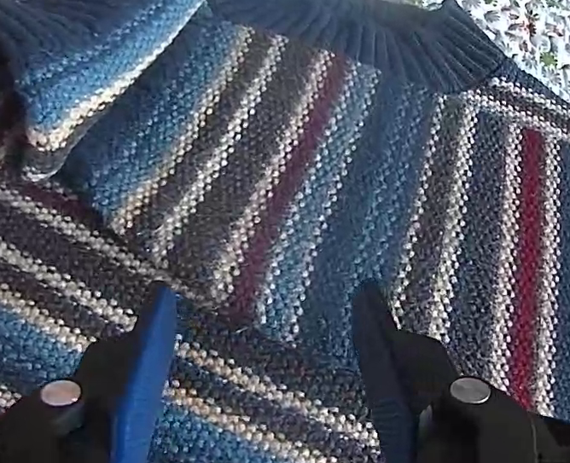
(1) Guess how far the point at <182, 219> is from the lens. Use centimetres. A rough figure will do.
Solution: about 21 centimetres
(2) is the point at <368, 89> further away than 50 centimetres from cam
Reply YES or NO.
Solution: NO
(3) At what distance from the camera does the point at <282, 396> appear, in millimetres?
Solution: about 194 millimetres
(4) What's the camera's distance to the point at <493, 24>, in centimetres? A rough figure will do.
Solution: about 31 centimetres
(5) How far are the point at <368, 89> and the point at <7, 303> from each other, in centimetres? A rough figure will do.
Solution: about 19 centimetres
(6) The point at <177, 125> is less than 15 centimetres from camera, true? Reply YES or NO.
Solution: NO
